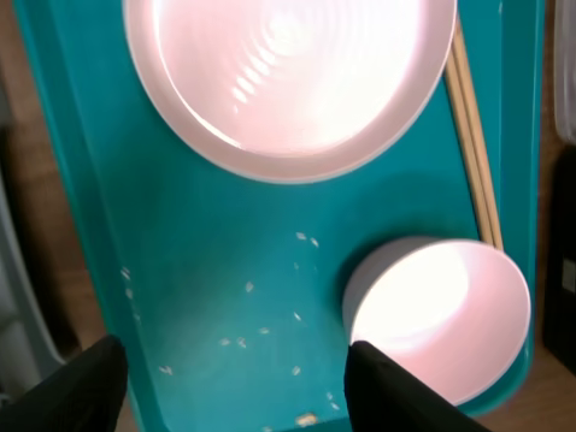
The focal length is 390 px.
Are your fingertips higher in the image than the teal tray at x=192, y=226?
no

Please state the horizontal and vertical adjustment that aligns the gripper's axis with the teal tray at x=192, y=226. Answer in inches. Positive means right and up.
(-1.1, -1.9)

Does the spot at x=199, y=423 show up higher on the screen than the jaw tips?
no

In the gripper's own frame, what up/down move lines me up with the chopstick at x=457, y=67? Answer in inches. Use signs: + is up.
1.9

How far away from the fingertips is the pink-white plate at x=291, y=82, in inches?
7.4

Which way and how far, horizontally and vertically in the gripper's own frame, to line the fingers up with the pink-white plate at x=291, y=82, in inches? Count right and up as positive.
(1.3, 1.6)

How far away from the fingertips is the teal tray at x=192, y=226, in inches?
6.6

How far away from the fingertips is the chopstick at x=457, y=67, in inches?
9.5

